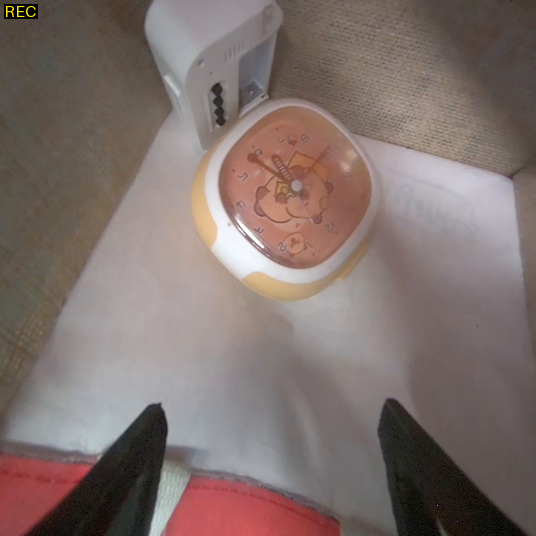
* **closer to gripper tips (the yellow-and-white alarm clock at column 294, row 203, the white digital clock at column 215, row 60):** the yellow-and-white alarm clock
